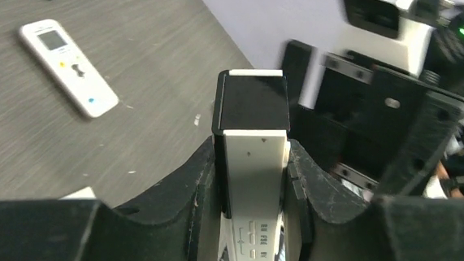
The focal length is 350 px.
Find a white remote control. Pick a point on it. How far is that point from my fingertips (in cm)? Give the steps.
Where the fingertips would meet: pixel (249, 143), depth ≈ 14.9 cm
White remote control: pixel (45, 36), depth ≈ 41.3 cm
Forward = object depth - fingertip depth = 41.3 - 14.9 = 26.4 cm
Right of the fingertips ≈ -24.8 cm
Down from the fingertips ≈ -9.4 cm
Distance = √(forward² + right² + down²) = √(26.4² + (-24.8)² + (-9.4)²) = 37.4 cm
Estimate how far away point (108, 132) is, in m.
0.447
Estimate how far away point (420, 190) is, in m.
0.215
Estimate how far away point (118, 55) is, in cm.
52.0
